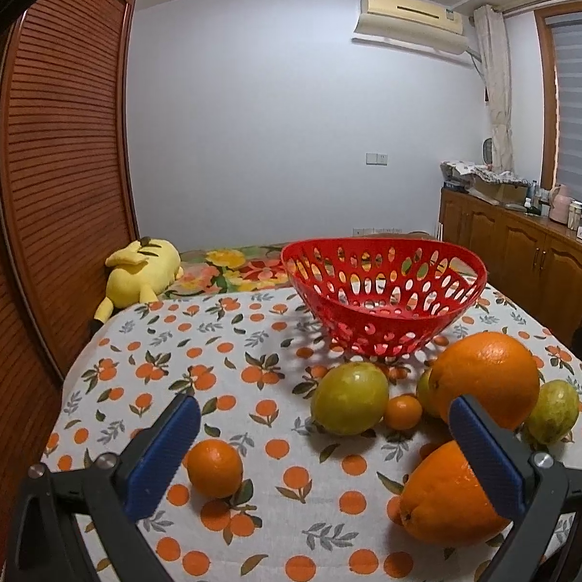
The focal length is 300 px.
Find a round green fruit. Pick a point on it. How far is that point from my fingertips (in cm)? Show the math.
Where the fingertips would meet: at (325, 388), depth ≈ 13.1 cm
Round green fruit: at (351, 399), depth ≈ 22.5 cm
Ahead = object depth − fingertip depth = 22.5 − 13.1 = 9.4 cm
Right of the fingertips ≈ 2.0 cm
Down from the fingertips ≈ 3.4 cm
Total distance = √(ahead² + right² + down²) = √(9.4² + 2.0² + 3.4²) = 10.2 cm
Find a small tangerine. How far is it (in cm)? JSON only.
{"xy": [404, 412], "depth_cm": 24.2}
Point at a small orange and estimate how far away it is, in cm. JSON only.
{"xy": [214, 467], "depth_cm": 17.5}
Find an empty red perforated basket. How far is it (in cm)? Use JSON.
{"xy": [385, 299], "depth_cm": 45.1}
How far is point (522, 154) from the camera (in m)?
1.63
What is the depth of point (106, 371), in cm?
29.8
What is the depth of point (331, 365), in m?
0.33
